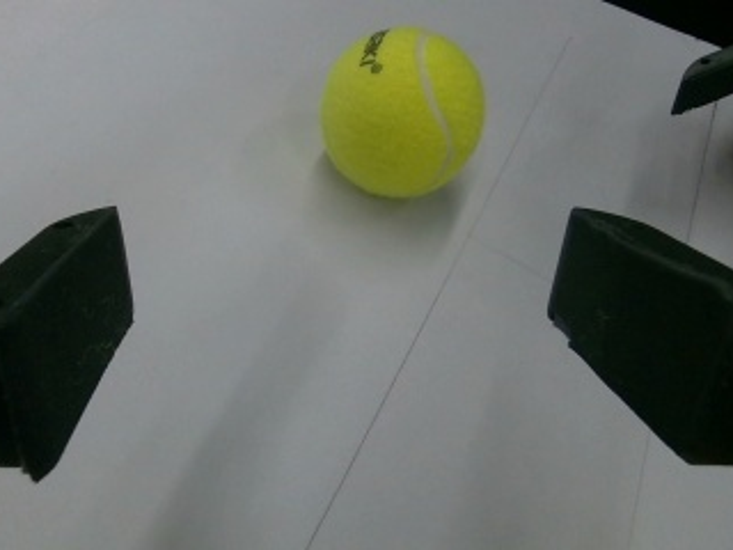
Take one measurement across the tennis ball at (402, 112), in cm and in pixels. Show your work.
True size ≈ 6.1 cm
Edges: (321, 112), (484, 112)
Size in the image = 484 − 321 = 163 px
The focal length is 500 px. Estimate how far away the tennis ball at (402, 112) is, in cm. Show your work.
Depth = focal length × true size / size in the image = 500 × 6.1 / 163 = 18.7 cm
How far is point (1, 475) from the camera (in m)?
0.147
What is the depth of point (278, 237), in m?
0.205
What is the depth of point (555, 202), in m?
0.239
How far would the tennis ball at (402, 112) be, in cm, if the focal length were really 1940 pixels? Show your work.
Depth = focal length × true size / size in the image = 1940 × 6.1 / 163 = 72.6 cm
